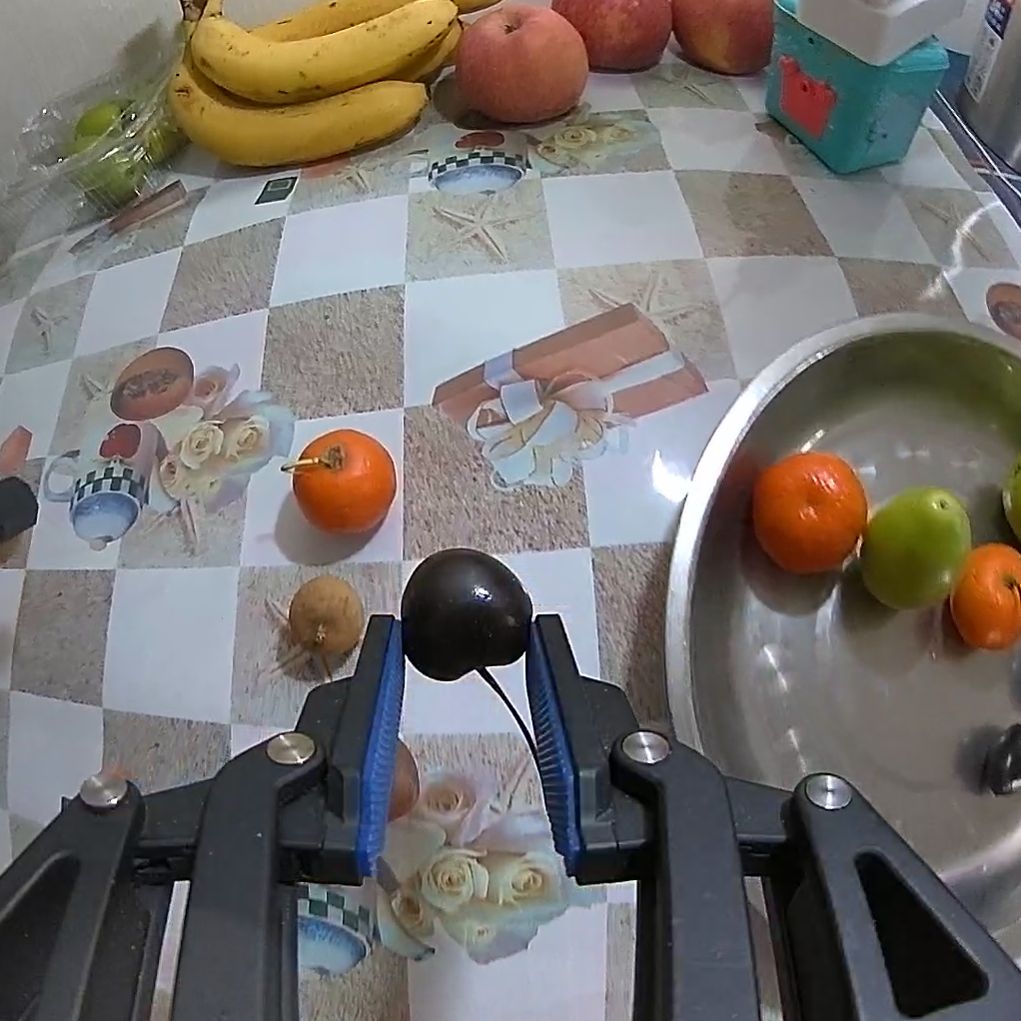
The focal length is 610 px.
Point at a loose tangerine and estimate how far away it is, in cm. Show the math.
Position in the image: (344, 480)
Opposite edges: (315, 526), (374, 437)
Size in pixels = √((374 − 315)² + (526 − 437)²) = 107 px
True size ≈ 3.6 cm
Depth = focal length × true size / size in pixels = 610 × 3.6 / 107 = 20.5 cm
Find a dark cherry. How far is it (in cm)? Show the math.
Position in the image: (464, 612)
Opposite edges: (401, 615), (531, 615)
Size in pixels = 531 − 401 = 130 px
True size ≈ 2.6 cm
Depth = focal length × true size / size in pixels = 610 × 2.6 / 130 = 12.2 cm
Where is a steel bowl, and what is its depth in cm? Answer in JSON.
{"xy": [721, 639], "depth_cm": 17.4}
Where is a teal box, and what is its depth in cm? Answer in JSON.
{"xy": [856, 88], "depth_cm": 19.7}
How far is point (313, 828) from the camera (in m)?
0.07
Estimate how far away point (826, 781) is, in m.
0.07
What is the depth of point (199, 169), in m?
0.34
